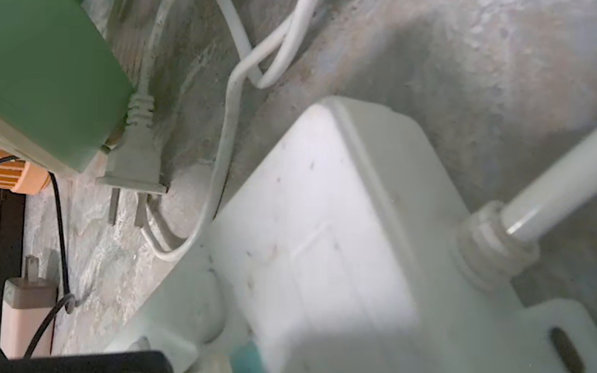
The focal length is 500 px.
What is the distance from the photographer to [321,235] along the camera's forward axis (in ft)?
0.329

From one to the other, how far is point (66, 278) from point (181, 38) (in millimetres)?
181

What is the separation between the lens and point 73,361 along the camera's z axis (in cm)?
11.7

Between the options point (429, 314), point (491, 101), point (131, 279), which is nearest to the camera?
point (429, 314)

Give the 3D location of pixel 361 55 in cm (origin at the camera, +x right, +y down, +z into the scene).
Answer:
(1.7, -3.4, 13.8)

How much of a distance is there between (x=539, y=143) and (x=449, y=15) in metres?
0.036

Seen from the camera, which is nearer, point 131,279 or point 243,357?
point 243,357

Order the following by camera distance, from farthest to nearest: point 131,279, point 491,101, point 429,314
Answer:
point 131,279 > point 491,101 > point 429,314

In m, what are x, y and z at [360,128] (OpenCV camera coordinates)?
(0.012, -0.011, 0.099)

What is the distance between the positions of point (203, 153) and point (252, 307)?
9.9cm

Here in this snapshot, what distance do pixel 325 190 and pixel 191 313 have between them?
2.23 inches

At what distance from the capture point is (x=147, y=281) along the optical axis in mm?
229

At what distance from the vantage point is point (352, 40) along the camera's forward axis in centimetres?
14.1

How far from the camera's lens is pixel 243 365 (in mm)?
116

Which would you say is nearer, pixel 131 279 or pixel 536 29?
pixel 536 29

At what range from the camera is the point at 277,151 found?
0.364ft

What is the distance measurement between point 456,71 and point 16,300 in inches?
12.45

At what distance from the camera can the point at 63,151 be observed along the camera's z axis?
194 mm

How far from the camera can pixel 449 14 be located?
119 mm

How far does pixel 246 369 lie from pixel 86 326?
20.5 cm

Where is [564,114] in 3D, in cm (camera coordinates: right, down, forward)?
(4.9, -1.3, 9.9)

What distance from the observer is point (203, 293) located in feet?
0.426

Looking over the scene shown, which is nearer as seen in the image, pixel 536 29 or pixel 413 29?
pixel 536 29
